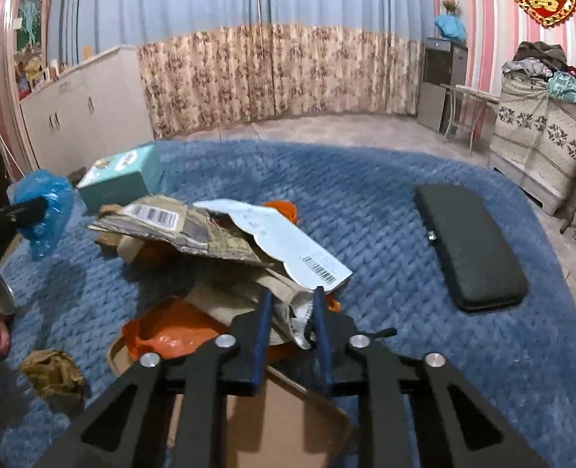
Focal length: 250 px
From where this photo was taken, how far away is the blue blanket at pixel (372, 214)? The blue blanket at pixel (372, 214) has a depth from the camera of 0.229 m.
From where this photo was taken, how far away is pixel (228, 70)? Pixel (228, 70) has a depth from the camera of 1.787 m.
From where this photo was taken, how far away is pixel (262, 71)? Pixel (262, 71) has a depth from the camera of 1.872 m.
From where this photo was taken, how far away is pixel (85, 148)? Pixel (85, 148) has a depth from the camera of 1.292 m.
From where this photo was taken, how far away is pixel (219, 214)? Pixel (219, 214) has a depth from the camera of 0.171 m.
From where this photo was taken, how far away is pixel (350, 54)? Pixel (350, 54) has a depth from the camera of 1.935 m.
